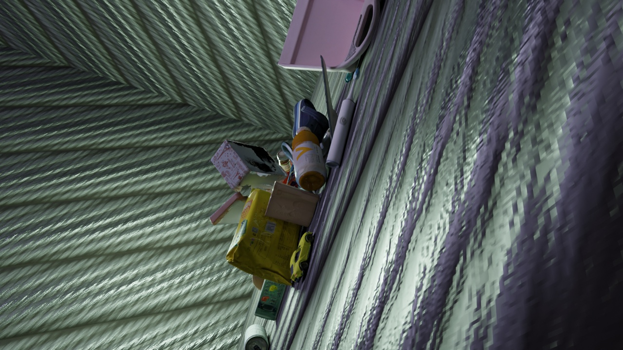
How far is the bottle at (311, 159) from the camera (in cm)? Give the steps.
Opposite edges: (303, 127), (314, 191)
Real size across the line of sight ≈ 14.7 cm
Apparent size = √((314 − 303)² + (191 − 127)²) = 65 px
Focal length ≈ 450 px
Depth = focal length × real size ÷ apparent size = 450 × 14.7 ÷ 65 = 101.8 cm
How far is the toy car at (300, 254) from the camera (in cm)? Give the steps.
Opposite edges: (305, 232), (295, 282)
Real size across the line of sight ≈ 10.0 cm
Apparent size = √((305 − 295)² + (282 − 232)²) = 51 px
Depth = focal length × real size ÷ apparent size = 450 × 10.0 ÷ 51 = 88.2 cm
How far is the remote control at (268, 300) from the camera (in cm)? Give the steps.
Opposite edges: (276, 282), (264, 318)
Real size across the line of sight ≈ 9.4 cm
Apparent size = √((276 − 264)² + (318 − 282)²) = 38 px
Depth = focal length × real size ÷ apparent size = 450 × 9.4 ÷ 38 = 111.3 cm
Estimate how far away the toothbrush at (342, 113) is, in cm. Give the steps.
Opposite edges: (357, 68), (332, 168)
Real size across the line of sight ≈ 20.0 cm
Apparent size = √((357 − 332)² + (168 − 68)²) = 103 px
Depth = focal length × real size ÷ apparent size = 450 × 20.0 ÷ 103 = 87.4 cm
